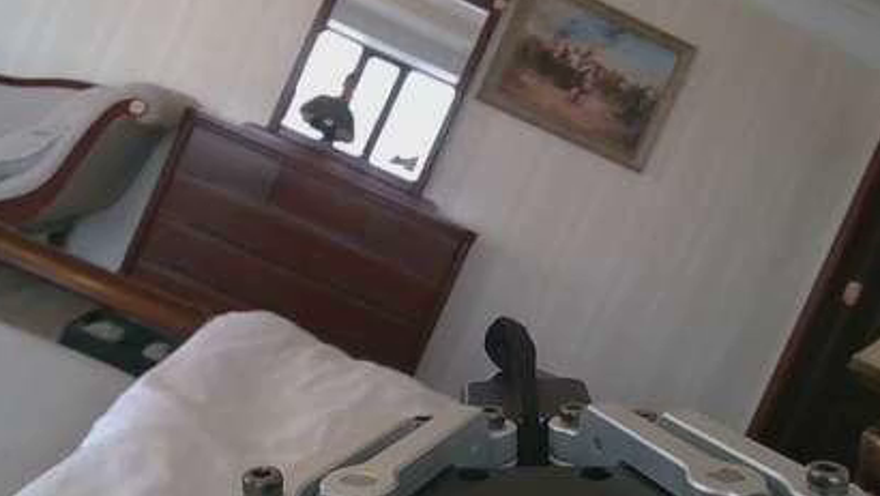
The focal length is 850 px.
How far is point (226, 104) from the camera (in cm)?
356.3
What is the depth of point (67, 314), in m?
3.074
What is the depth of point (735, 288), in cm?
384.4
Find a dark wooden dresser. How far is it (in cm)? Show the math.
Position in the image: (256, 222)
Edge pixels: (157, 185), (444, 302)
Apparent size = sqrt((444 - 157)^2 + (302 - 185)^2) = 310 px
True size ≈ 113.4 cm
Depth = focal length * true size / apparent size = 850 * 113.4 / 310 = 310.9 cm
